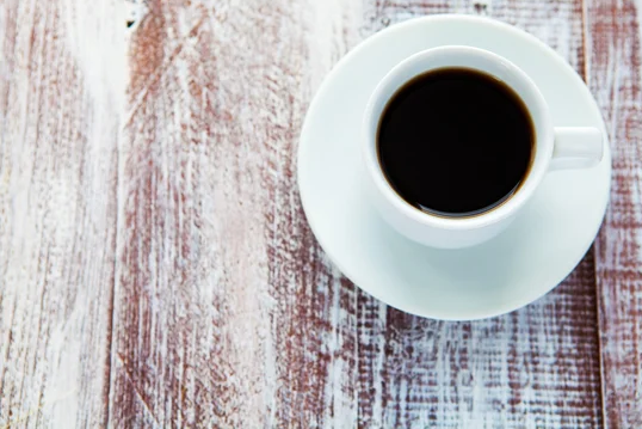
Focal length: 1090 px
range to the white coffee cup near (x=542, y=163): 45 centimeters
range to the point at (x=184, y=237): 55 centimeters
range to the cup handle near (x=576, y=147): 45 centimeters
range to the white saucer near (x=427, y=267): 50 centimeters
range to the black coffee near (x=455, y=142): 49 centimeters
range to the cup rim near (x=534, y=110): 46 centimeters
